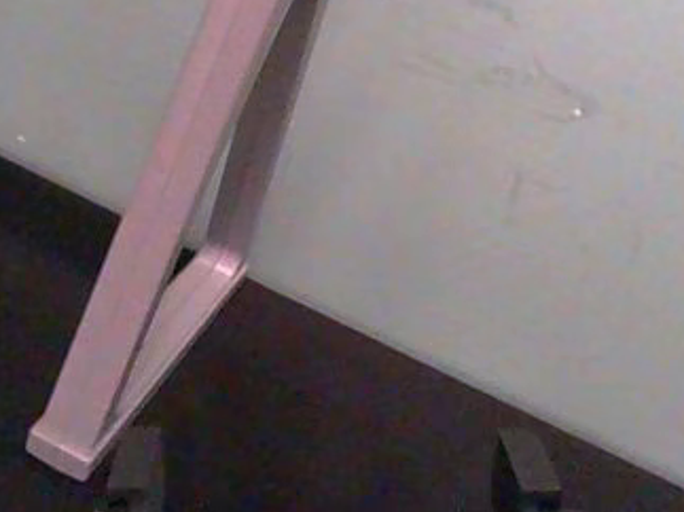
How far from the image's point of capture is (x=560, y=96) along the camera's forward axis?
0.39 metres

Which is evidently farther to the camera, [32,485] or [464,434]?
[464,434]

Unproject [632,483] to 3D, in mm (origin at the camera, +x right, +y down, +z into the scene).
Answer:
(144, 113, 433)

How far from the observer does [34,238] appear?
0.41 meters

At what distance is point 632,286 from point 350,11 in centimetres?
19.1

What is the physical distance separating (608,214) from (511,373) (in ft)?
0.33

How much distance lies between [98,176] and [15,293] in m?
0.11

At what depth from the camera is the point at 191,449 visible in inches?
13.19

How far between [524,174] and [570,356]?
0.330ft

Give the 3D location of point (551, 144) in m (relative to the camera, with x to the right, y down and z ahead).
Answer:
(0.098, -0.053, 0.396)

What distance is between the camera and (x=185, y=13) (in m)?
0.41

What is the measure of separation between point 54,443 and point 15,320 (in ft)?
0.26

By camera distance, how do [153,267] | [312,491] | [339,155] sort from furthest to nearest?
[339,155] > [312,491] > [153,267]

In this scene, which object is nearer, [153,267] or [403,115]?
[153,267]

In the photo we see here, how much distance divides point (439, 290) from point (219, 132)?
20.3 centimetres

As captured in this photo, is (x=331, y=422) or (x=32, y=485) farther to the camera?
(x=331, y=422)

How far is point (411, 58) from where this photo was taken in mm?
392

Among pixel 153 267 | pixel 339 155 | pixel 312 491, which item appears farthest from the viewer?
pixel 339 155

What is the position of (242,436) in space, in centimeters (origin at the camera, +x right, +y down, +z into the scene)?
(-4.2, 7.5, 35.2)

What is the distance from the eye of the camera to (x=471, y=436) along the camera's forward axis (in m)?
0.41

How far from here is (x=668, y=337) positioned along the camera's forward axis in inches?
16.67

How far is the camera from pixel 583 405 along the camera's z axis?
1.471 ft

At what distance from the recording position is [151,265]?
0.913 feet
